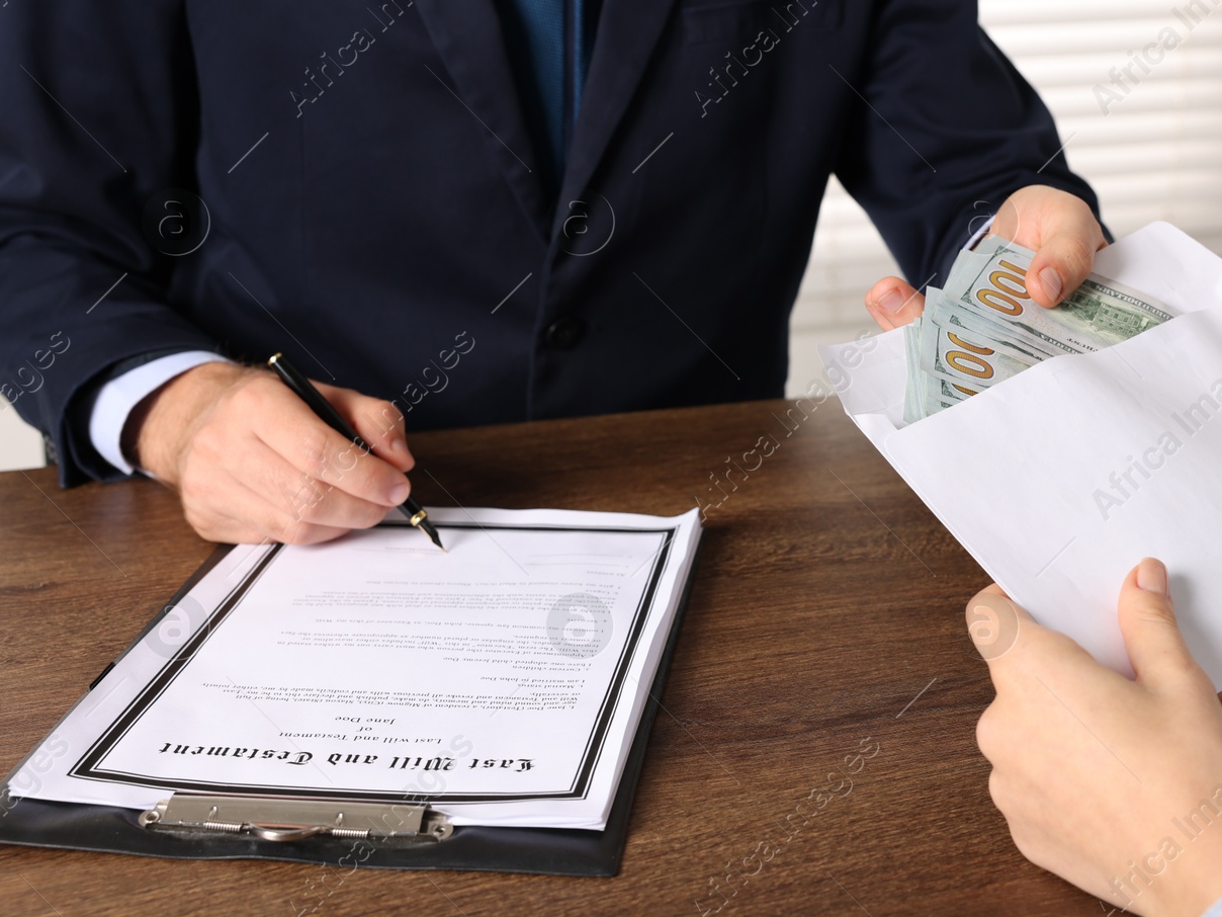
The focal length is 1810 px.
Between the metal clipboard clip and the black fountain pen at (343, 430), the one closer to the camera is the metal clipboard clip.
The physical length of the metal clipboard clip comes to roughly 3.6 inches.
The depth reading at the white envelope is 22.6 inches.
